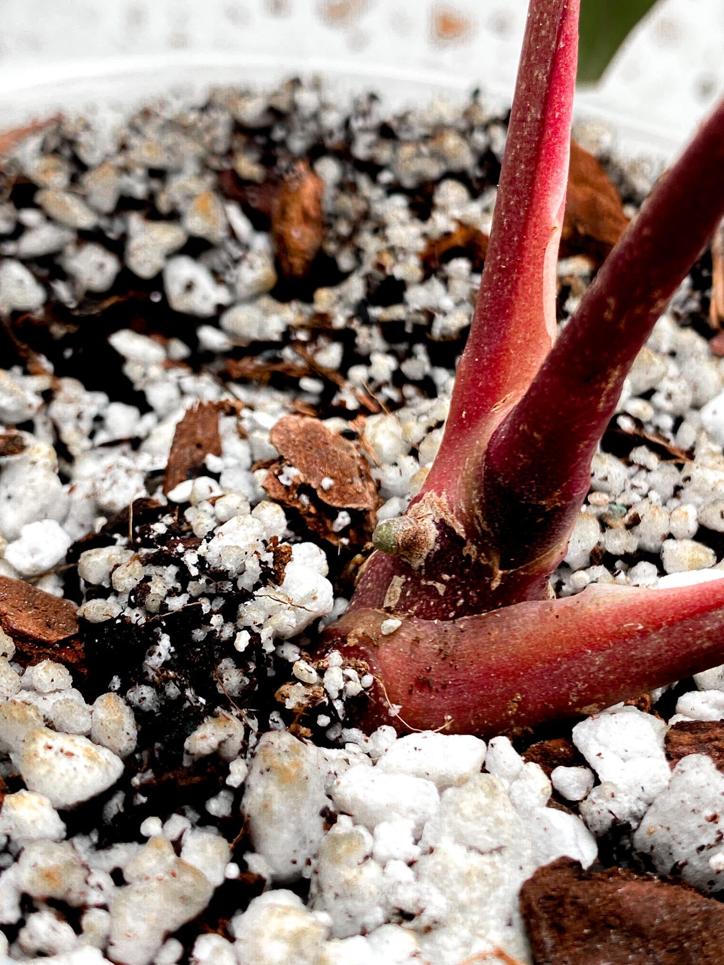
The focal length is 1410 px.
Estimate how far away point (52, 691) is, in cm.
12.2
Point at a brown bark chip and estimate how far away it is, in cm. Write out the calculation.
Position in the image: (322, 477)
Edge pixels: (278, 422), (368, 534)
Apparent span = sqrt((368 - 278)**2 + (534 - 422)**2) = 144 px
Physical span ~ 1.4 cm
Distance = focal length * physical span / apparent span = 1410 * 1.4 / 144 = 13.7 cm
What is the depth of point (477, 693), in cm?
12.1
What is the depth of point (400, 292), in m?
0.162
